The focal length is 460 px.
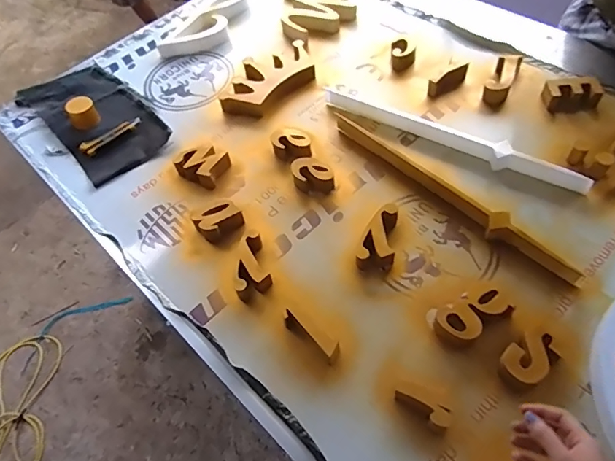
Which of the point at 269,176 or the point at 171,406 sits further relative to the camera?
the point at 171,406

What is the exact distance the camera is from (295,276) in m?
0.88

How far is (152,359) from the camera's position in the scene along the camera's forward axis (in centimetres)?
167.7

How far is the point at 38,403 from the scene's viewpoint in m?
1.63

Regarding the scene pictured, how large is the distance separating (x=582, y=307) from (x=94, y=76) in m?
1.31

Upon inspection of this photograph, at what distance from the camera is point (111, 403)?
5.225 feet

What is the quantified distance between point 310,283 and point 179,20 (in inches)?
39.36

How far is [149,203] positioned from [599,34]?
1249 millimetres

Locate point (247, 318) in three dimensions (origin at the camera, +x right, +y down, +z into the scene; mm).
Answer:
(-109, 161, 840)

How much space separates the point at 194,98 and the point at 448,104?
66.2 centimetres

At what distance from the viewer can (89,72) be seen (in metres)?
1.30

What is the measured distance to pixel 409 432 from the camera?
707 mm

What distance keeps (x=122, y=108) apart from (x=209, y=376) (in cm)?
93.1

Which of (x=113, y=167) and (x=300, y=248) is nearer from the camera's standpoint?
(x=300, y=248)

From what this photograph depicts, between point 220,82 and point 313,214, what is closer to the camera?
point 313,214

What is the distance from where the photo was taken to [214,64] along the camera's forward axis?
1.32 meters

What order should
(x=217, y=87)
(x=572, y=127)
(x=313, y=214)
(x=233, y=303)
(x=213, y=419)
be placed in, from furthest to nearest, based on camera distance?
1. (x=213, y=419)
2. (x=217, y=87)
3. (x=572, y=127)
4. (x=313, y=214)
5. (x=233, y=303)

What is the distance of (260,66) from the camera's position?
1238 mm

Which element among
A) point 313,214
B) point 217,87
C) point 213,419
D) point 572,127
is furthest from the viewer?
point 213,419

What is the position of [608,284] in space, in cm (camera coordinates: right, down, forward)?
(54.0, 9.8, 82.5)

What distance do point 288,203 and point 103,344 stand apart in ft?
3.75

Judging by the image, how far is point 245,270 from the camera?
84.9 cm

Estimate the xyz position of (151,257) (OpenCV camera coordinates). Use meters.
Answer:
(-0.320, 0.056, 0.941)
